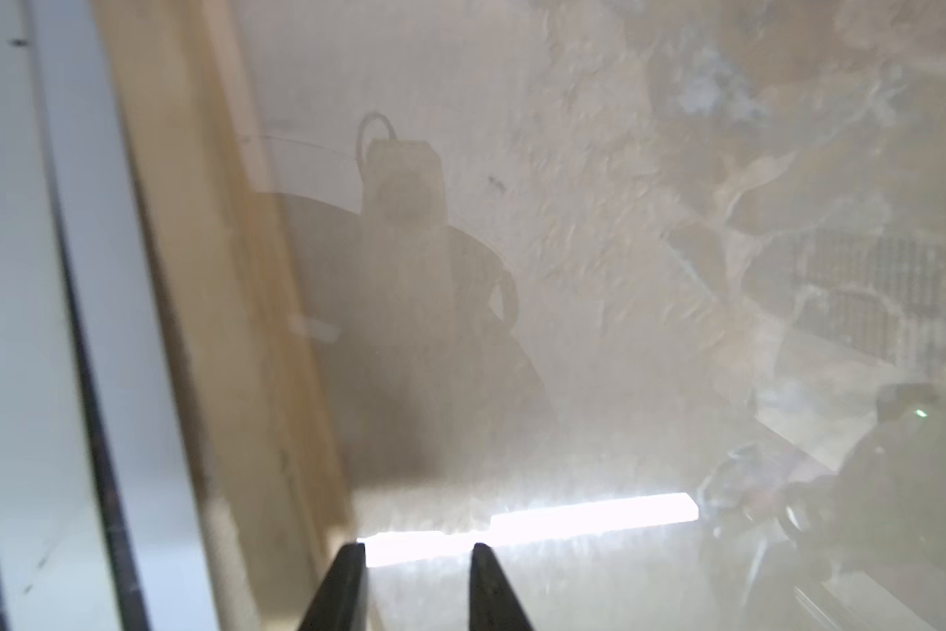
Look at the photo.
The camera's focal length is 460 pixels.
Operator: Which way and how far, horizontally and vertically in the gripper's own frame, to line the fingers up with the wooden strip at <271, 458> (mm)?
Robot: left: 28, up: 21
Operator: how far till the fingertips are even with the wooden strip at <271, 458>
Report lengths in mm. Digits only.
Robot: 8
